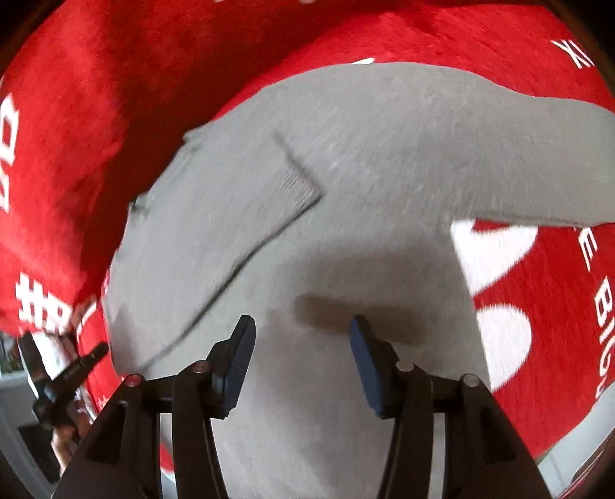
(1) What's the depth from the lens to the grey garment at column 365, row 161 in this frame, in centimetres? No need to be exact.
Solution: Maybe 13 centimetres.
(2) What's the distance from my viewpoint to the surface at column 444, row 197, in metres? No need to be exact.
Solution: The camera is 0.11 metres from the surface at column 444, row 197.
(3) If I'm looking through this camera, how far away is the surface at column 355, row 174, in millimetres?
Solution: 130 millimetres from the camera.
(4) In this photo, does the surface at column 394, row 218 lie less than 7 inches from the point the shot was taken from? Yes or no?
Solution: yes
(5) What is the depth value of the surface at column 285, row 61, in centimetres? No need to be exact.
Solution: Close to 18 centimetres.
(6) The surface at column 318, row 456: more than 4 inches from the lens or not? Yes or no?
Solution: yes
